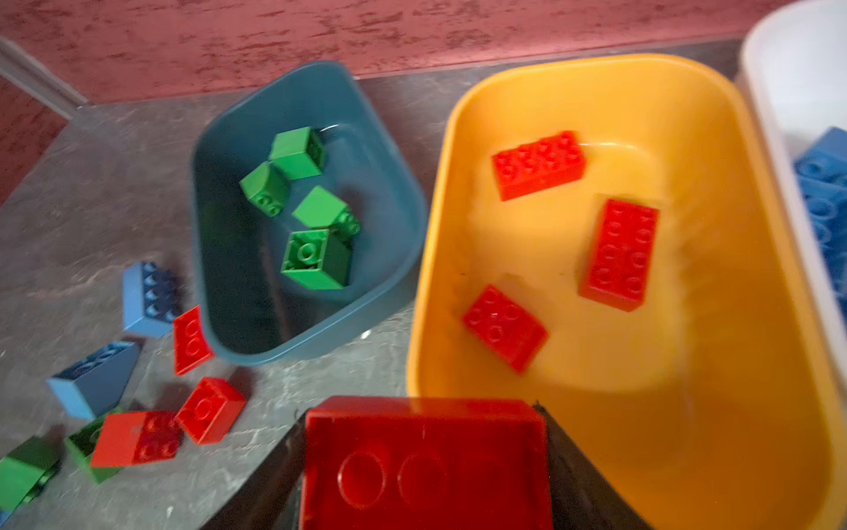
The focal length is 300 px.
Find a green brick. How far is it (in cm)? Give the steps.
Pixel: (316, 266)
Edges: (285, 253), (349, 264)
Size in pixels = √((349 − 285)² + (264 − 253)²) = 65 px
True size ≈ 4.8 cm
Distance from the camera = focal length × true size / size in pixels = 300 × 4.8 / 65 = 22.2 cm
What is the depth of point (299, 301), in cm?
25.6
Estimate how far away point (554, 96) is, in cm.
21.9
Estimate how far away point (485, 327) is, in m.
0.189
